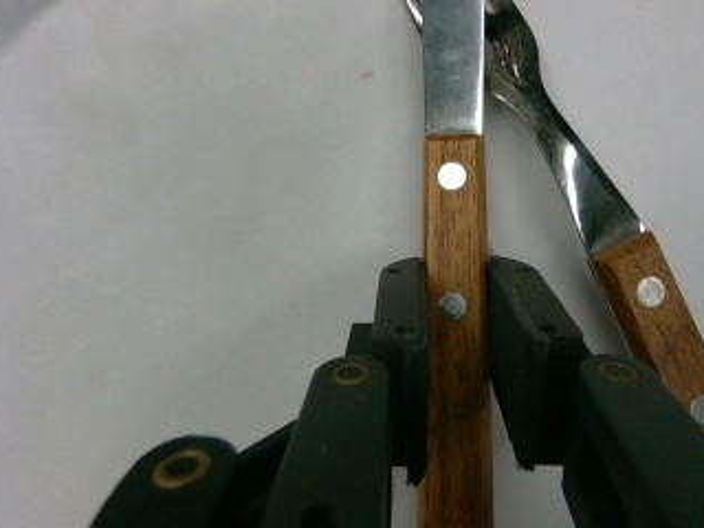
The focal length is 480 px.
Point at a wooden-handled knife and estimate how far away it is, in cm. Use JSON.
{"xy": [456, 221], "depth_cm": 8.8}
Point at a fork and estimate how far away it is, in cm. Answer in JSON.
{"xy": [656, 320], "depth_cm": 9.6}
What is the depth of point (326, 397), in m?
0.062
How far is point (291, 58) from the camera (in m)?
0.119
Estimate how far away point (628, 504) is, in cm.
5.1
